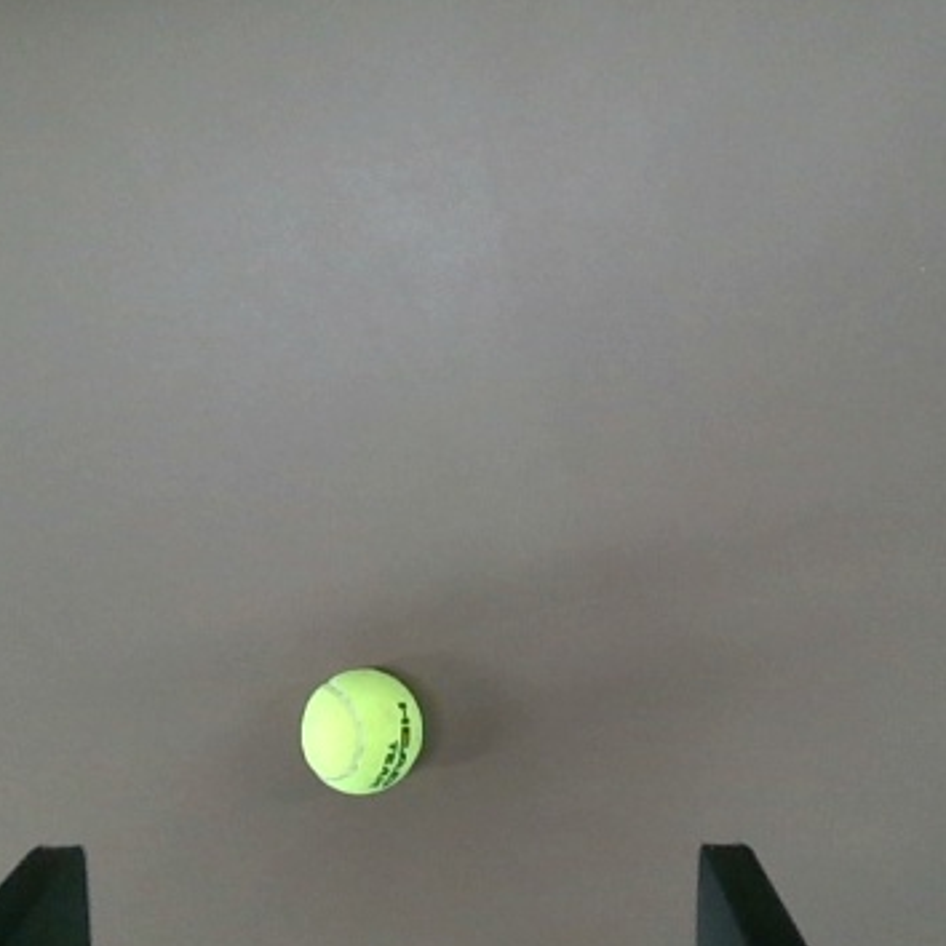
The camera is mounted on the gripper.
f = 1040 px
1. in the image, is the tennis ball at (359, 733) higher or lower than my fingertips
Higher
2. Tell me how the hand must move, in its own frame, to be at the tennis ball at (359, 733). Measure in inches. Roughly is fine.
left by 2, then down by 4, then forward by 15
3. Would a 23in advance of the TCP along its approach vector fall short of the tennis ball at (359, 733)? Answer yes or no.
No
